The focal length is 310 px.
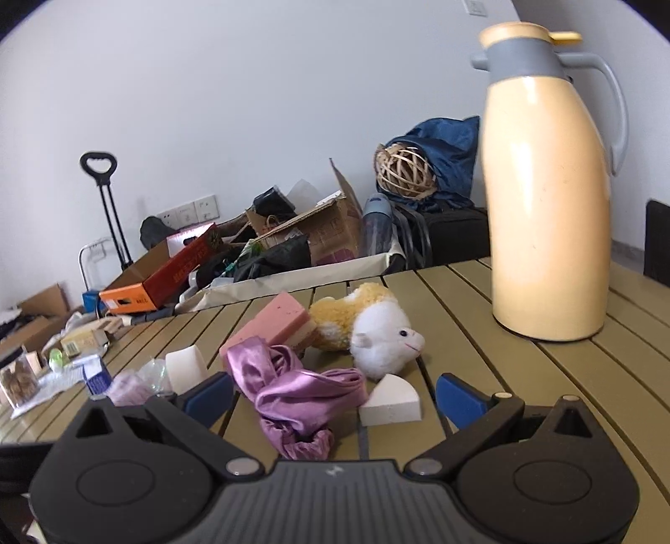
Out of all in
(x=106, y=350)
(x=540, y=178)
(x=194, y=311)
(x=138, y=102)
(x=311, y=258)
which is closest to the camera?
(x=540, y=178)

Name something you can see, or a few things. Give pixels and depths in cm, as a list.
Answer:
- slatted table (544, 377): 21.3 cm
- white foam wedge (389, 402): 21.2 cm
- plush toy (376, 330): 25.9 cm
- pink sponge (276, 324): 29.3 cm
- purple satin cloth (301, 393): 19.6 cm
- tall cream thermos jug (548, 201): 21.3 cm

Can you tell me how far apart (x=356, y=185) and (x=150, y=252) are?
2.398 feet

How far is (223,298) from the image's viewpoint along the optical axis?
60.5 cm

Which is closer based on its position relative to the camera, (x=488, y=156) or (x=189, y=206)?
(x=488, y=156)

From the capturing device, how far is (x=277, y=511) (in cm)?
4.2

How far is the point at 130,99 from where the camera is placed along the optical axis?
2.812 ft

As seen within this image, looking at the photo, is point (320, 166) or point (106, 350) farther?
point (320, 166)

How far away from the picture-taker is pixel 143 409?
77 millimetres

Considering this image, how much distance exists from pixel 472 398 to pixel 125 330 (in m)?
0.71

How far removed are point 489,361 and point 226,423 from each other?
24.4 cm

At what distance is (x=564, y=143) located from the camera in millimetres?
185

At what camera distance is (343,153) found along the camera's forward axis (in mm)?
994

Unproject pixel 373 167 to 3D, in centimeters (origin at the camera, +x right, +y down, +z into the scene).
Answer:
(12.6, -46.6, 101.0)

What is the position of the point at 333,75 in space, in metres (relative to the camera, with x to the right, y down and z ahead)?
(-0.011, -0.796, 0.889)

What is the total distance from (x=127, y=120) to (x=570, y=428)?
146.2cm

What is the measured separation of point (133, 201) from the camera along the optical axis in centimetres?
102.0

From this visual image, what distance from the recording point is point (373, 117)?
3.103 feet
